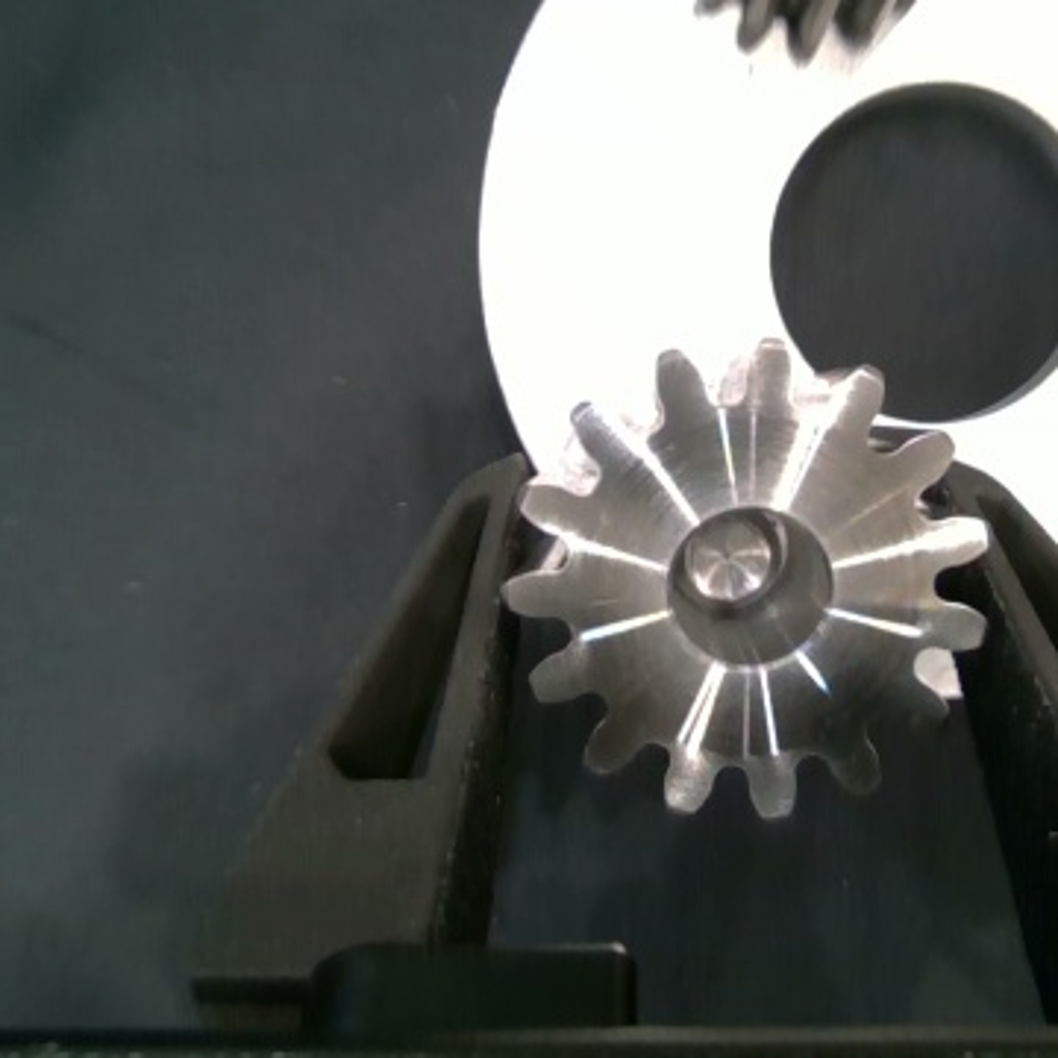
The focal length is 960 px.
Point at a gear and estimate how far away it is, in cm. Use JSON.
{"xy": [750, 553], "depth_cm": 9.5}
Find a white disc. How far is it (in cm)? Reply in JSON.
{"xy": [659, 127], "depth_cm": 14.1}
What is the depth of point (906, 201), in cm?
15.1
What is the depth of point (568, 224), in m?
0.140
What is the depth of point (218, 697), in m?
0.164
